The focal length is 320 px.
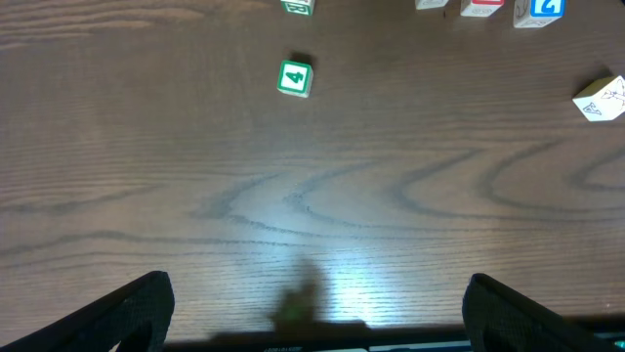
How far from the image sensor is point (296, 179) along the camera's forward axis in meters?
0.36

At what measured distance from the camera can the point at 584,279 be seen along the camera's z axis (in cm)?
34.8

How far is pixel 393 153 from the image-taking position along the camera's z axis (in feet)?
1.15

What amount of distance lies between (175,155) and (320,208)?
181 millimetres

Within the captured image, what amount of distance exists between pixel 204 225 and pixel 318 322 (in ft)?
0.59

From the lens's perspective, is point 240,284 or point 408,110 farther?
point 240,284

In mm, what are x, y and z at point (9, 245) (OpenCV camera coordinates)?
(-392, 89, 403)

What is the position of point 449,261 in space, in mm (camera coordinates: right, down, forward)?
(152, 96, 358)

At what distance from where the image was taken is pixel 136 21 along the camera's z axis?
0.35 meters

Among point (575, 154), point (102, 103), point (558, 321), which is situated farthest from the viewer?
point (102, 103)

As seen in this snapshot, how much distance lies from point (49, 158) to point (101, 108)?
0.311 ft

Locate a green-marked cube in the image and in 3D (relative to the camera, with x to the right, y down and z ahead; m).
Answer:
(294, 79), at (-0.021, -0.097, 0.318)

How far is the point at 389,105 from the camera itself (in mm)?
343

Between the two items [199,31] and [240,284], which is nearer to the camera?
[199,31]

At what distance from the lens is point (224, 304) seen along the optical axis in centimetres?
38.7

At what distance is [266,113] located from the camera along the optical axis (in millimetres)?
355

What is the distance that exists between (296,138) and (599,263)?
0.36 m

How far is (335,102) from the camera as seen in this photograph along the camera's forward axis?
1.140 ft
